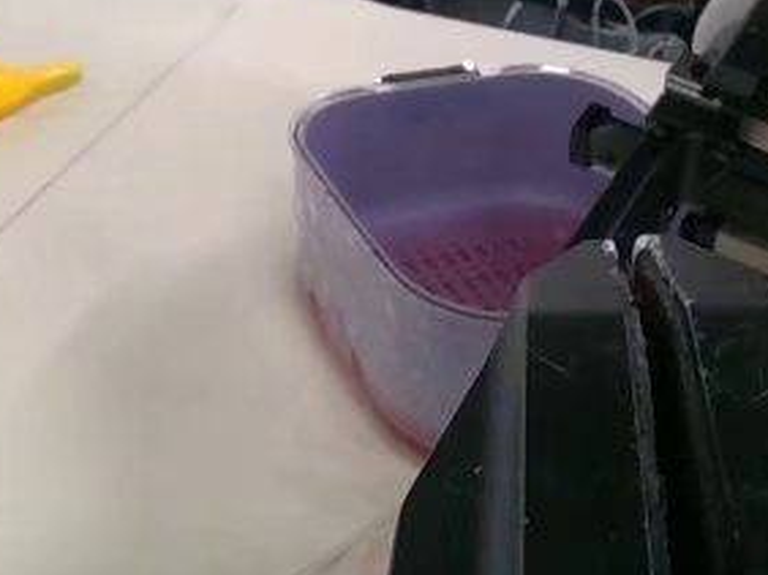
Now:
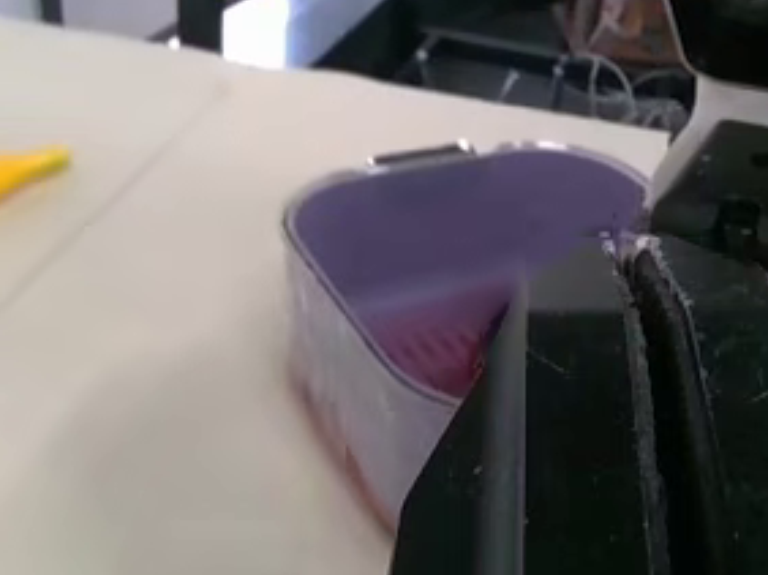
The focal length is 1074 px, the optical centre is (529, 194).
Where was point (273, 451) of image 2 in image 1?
[282, 354]
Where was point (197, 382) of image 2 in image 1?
[208, 289]
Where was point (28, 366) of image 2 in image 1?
[45, 269]
